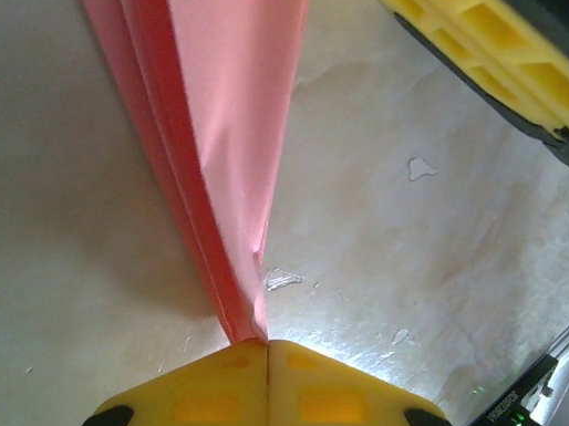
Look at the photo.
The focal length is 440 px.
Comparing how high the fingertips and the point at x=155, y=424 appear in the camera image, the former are higher.
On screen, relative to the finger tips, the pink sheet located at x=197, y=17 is higher.
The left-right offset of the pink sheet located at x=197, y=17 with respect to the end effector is 0.010 meters to the left.
